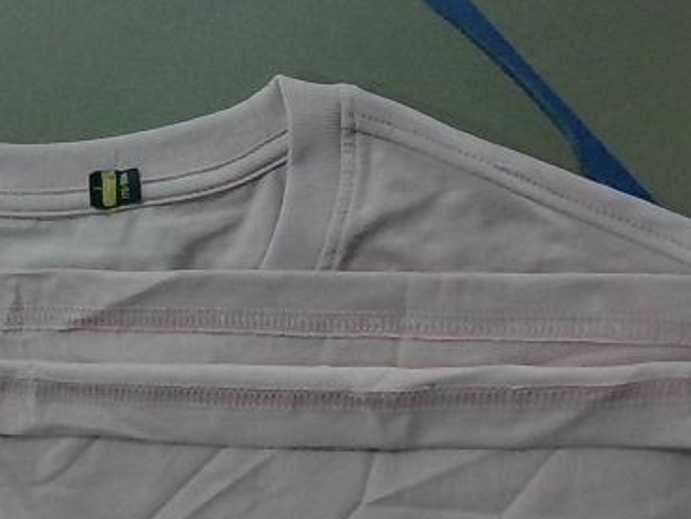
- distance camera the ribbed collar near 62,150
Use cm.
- 28.0 cm.
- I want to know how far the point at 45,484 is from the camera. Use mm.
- 283 mm.
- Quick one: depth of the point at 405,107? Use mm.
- 270 mm.
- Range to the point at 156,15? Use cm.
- 27.6 cm.
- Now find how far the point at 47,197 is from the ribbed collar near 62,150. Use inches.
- 0.6 in.
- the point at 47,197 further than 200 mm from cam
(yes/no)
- Yes.
